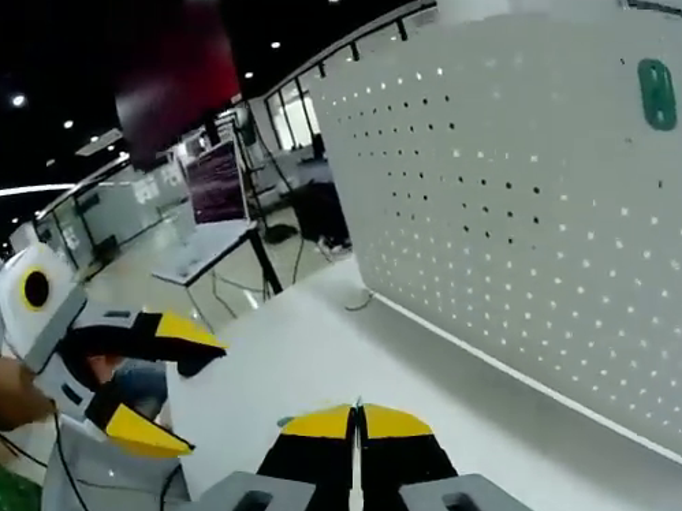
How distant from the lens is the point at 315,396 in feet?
1.17

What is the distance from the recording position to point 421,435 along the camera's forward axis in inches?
2.98

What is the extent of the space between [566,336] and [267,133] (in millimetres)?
6383

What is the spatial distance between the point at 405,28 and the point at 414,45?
3953 mm

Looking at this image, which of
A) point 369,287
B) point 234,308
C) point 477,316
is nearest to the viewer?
point 477,316

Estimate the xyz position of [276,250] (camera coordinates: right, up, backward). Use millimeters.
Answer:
(-693, 55, -3072)

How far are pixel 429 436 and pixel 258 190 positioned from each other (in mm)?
4885

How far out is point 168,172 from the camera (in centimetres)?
498.9

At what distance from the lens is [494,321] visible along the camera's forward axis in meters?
0.29

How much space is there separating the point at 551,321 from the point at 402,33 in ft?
13.48

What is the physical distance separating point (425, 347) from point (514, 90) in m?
0.34

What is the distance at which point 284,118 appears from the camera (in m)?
5.39

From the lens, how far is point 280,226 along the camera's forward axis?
3349 mm

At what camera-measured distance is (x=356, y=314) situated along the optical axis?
0.49m

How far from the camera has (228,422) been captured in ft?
1.13

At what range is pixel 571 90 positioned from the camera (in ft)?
0.40

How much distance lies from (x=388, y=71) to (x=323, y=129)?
0.17 m

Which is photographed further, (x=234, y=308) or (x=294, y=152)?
(x=294, y=152)

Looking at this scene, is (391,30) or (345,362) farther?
(391,30)

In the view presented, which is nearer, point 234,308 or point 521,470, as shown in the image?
point 521,470

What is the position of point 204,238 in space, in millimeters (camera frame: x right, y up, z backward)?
(-411, 55, -801)

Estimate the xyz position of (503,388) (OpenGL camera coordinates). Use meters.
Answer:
(0.193, -0.158, -0.279)

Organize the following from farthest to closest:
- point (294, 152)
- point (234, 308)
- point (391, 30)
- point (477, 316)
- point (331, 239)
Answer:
point (294, 152), point (391, 30), point (331, 239), point (234, 308), point (477, 316)
